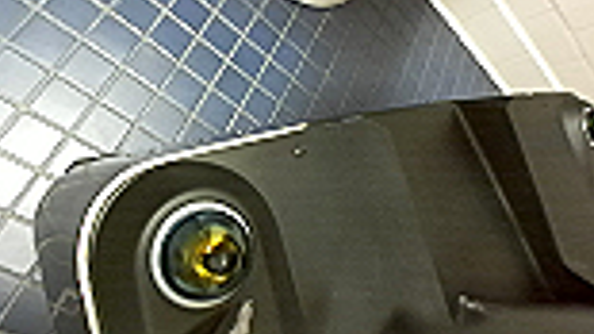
Measured in 3D, the distance from the surface at (285, 32) to the surface at (526, 301) is 51.3 centimetres.
The distance from the camera to the surface at (285, 32) exceeds that to the surface at (438, 270) by 28.5 centimetres.
Between the surface at (323, 147) and the surface at (526, 301), the nearer to the camera turns out to be the surface at (323, 147).
